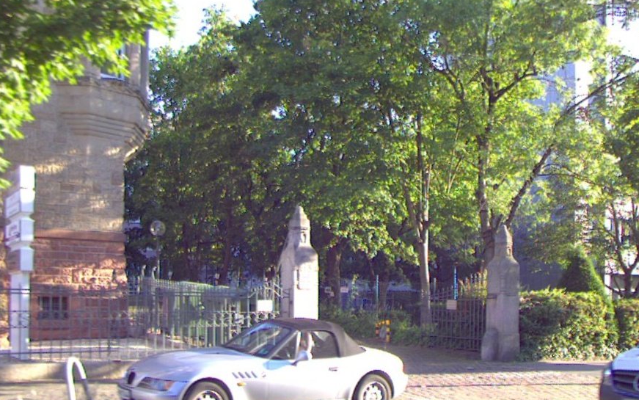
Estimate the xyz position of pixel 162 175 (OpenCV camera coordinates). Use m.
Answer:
(-8.12, -1.15, 37.53)

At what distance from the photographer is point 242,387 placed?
8.63m

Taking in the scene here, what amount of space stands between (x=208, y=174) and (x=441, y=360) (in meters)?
15.8

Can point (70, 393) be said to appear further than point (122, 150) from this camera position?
No

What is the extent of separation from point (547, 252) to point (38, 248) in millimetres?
34292

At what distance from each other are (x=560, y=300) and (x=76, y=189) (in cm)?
1278

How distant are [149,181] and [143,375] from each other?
28.2 m

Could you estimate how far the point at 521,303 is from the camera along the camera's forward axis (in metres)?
18.5

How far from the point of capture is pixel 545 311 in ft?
60.4

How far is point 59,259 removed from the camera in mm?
17897

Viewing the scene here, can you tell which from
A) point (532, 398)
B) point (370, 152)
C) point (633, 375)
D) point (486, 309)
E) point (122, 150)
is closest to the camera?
point (633, 375)

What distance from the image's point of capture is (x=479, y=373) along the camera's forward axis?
14.4 metres

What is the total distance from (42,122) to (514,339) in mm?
12891

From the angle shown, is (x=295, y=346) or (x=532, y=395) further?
(x=532, y=395)

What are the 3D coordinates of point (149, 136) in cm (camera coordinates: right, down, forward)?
(-807, -282, 3464)

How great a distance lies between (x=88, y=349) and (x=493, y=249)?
32.7 feet

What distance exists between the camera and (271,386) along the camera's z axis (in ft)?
28.9

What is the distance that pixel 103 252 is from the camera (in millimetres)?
18464

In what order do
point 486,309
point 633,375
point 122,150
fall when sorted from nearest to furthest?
point 633,375, point 486,309, point 122,150

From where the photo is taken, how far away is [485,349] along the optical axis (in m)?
17.5

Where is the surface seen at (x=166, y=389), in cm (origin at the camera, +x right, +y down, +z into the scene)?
(-177, 209, 810)

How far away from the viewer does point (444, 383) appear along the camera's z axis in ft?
41.8

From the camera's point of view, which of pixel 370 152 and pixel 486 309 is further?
pixel 370 152
